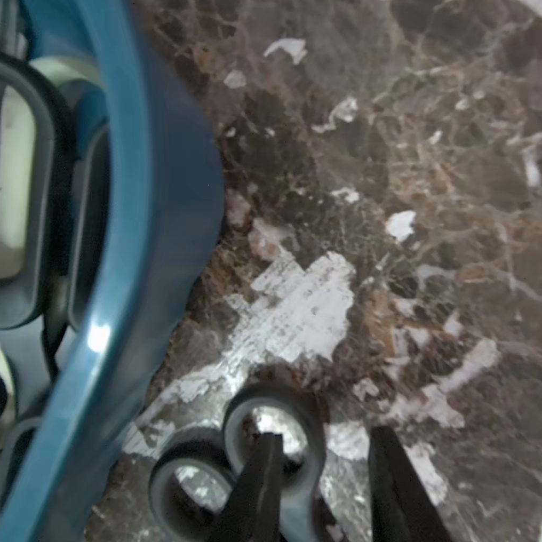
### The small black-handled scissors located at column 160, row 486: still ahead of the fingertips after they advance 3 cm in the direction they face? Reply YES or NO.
NO

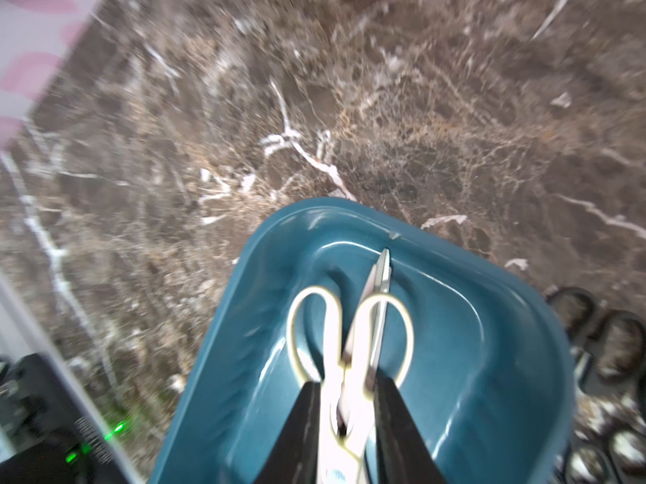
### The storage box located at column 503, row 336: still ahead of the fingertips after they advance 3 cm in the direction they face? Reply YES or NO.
YES

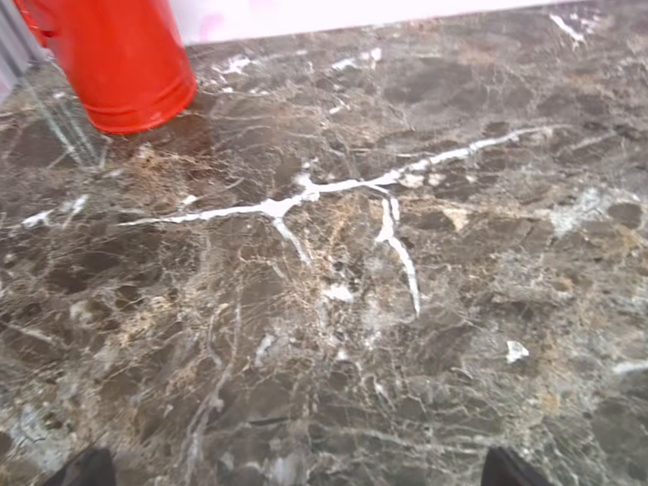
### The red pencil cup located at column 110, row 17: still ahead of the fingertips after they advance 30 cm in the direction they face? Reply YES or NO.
NO

